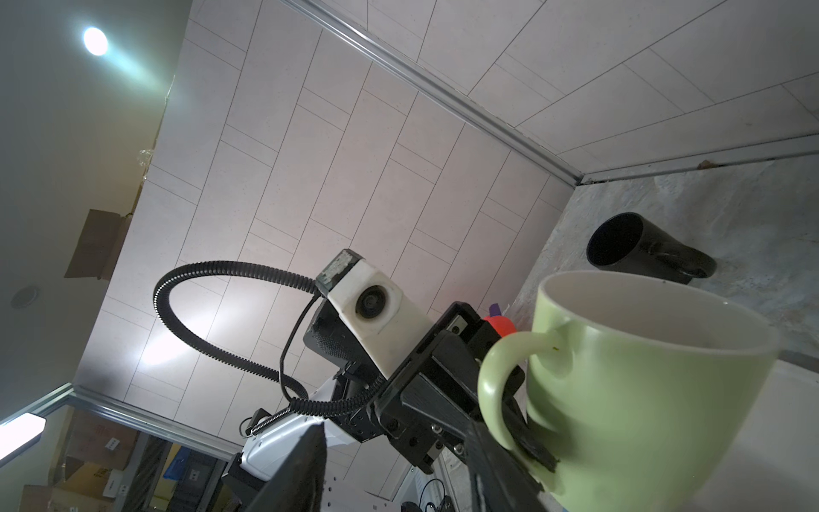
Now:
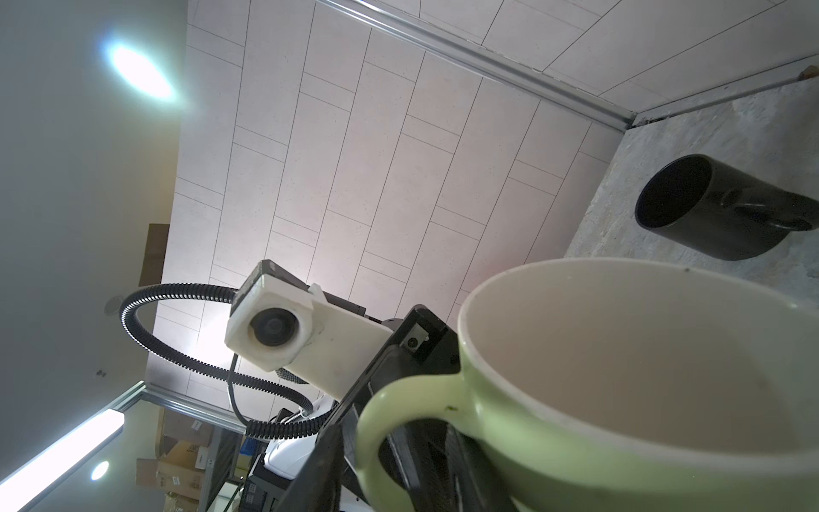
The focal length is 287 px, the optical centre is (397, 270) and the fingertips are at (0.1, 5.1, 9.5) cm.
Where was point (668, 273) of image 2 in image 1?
[653, 284]
